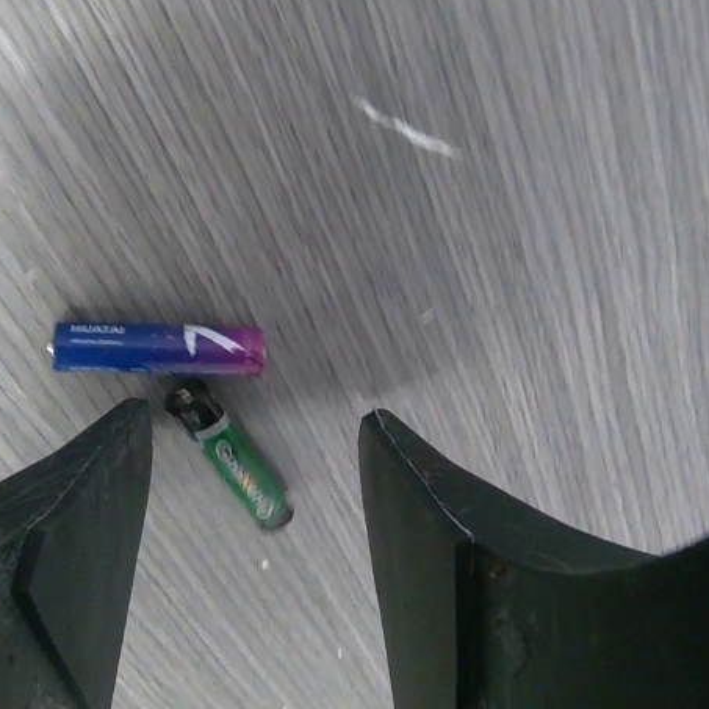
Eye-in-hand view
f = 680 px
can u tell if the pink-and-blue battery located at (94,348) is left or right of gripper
Left.
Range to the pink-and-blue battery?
13.5 cm.
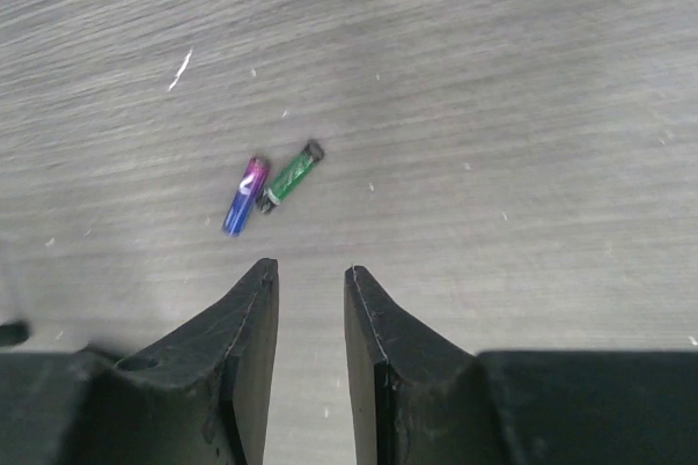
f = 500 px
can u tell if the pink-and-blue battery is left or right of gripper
Left.
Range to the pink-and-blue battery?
24.7 cm.
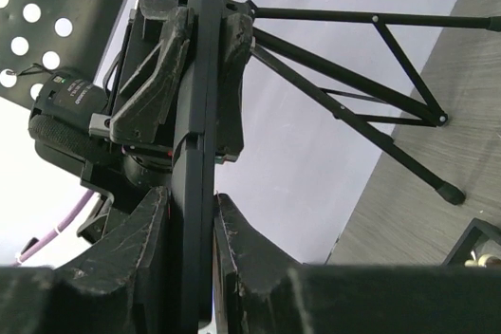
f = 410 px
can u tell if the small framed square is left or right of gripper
Right.
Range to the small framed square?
36.7 cm.
